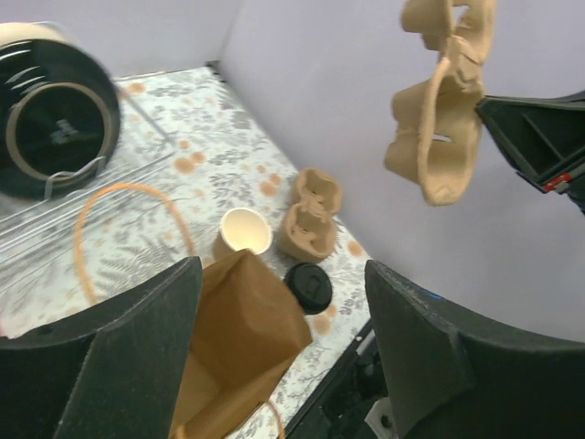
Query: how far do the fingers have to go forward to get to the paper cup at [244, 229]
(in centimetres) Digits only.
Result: 28.8
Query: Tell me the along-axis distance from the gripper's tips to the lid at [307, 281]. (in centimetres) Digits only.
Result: 21.3
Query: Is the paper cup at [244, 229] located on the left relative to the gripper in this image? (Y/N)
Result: Y
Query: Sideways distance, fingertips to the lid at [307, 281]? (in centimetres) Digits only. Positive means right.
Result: +3.5
